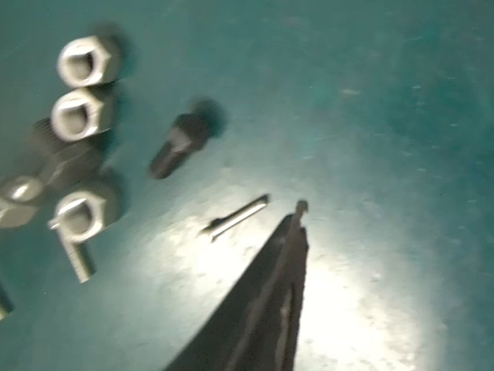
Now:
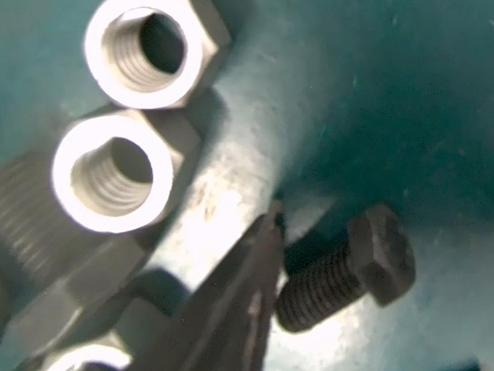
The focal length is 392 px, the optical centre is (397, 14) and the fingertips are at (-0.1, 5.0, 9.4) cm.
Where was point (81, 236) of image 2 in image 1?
[64, 142]
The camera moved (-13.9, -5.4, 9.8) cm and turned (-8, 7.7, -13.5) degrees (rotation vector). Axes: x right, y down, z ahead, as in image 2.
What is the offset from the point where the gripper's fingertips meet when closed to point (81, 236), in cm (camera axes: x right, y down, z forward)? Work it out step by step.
In image 1: (64, 142)
Lens distortion: small
Without the rotation = (64, 142) rotated by (8, -7.7, 13.5) degrees = (-47, 2)
Shift in y = 2 - 236 = -234 px
Pixels from centre = 2 - 14 = -12 px
Depth = (focal length * move down - pixels from centre * move ahead) / shift = (392 * (-5.4) - (-12) * 9.8) / (-234) = (-2116.8 - (-117.6)) / (-234) = -1999.2 / (-234) = 8.5 cm
Right of the camera: about -7.0 cm
Down from the camera: about 4.6 cm
From the fingertips = (right, down, depth) - fingertips = (-7.0, 4.6, 8.5) - (-0.1, 5.0, 9.4) = (-6.9, -0.4, -0.9) cm
Is that point where the fingertips would close? no
